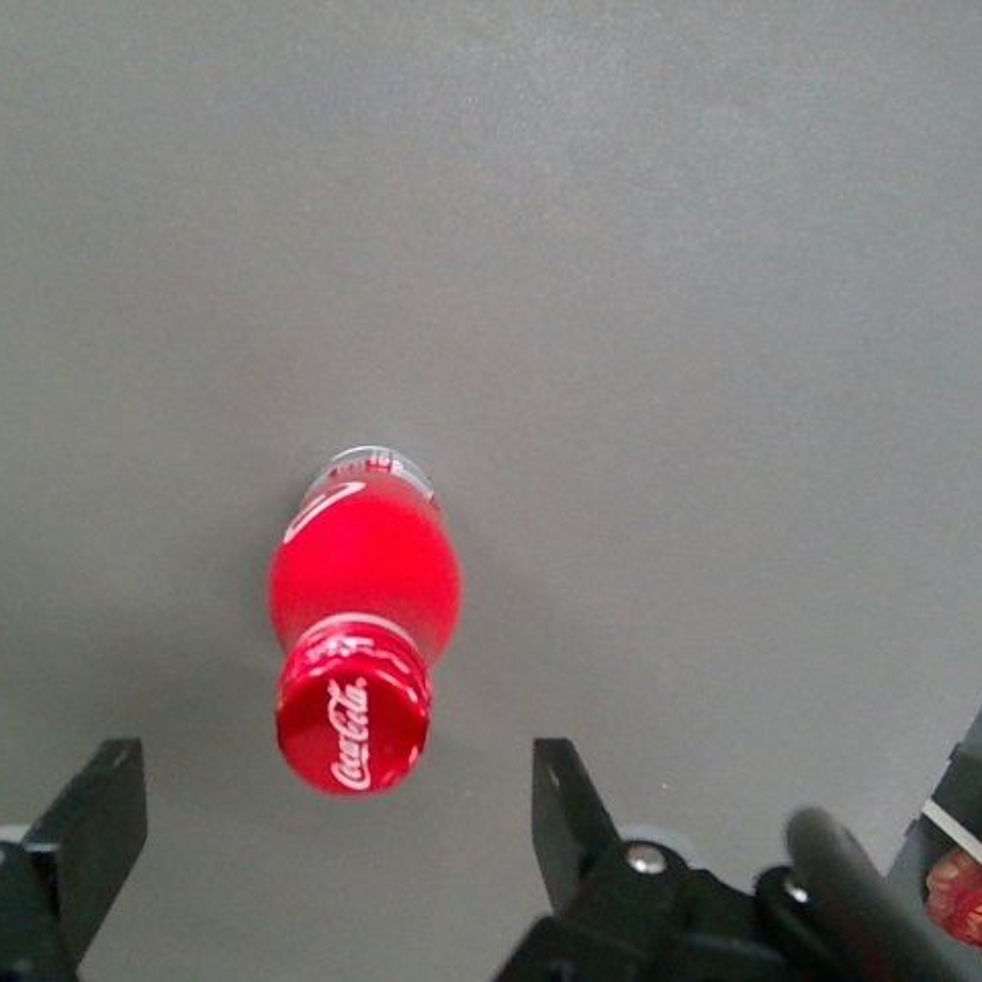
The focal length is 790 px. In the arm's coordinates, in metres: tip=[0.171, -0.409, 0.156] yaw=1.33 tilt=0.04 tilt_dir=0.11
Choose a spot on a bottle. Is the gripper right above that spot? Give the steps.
Bottle: pixel (365, 625)
Where the gripper would land: (328, 762)
Offset right in the picture ≈ 0.008 m
Offset up in the picture ≈ 0.030 m
Picture right, in the arm's axes = (cos(yaw), sin(yaw)) = (cos(1.33), sin(1.33)) = (0.238, 0.971)
Picture up, in the arm's axes = (-sin(yaw), cos(yaw)) = (-0.971, 0.238)
Move = offset right × picture right + offset up × picture up = 0.008 × (0.238, 0.971) + 0.030 × (-0.971, 0.238) = (-0.027, 0.015) m
Target = tip + move = (0.171, -0.409) + (-0.027, 0.015) = (0.144, -0.394) m
Length of the move = √((-0.027)² + 0.015²) = 0.031 m
Lined up (within 0.02 m)? 0.031 ≥ 0.02, so no
